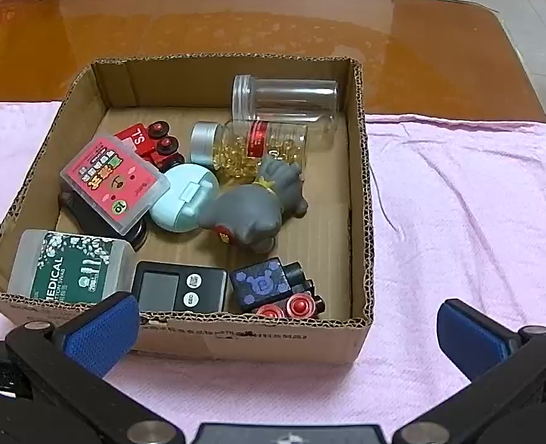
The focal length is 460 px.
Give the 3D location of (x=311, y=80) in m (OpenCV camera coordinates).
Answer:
(0.032, -0.120, 0.380)

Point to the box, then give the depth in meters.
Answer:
[242,335], 0.263 meters

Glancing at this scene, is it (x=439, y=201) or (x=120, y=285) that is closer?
(x=120, y=285)

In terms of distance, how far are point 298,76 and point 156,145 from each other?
5.46 inches

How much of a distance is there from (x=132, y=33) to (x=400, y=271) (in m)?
0.437

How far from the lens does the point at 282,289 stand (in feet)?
0.981

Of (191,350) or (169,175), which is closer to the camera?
(191,350)

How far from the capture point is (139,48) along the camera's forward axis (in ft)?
1.705

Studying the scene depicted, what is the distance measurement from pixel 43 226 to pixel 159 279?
4.27 inches

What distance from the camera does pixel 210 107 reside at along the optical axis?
1.439 feet

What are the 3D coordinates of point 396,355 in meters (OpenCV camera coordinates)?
(0.087, 0.097, 0.314)

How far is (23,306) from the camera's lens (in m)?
0.260

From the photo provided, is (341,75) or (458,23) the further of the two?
(458,23)

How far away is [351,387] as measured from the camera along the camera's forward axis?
303 mm

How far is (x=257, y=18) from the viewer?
55.0 centimetres

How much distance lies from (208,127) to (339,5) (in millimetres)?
331

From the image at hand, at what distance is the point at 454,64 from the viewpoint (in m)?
0.500

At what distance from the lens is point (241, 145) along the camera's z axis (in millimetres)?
358
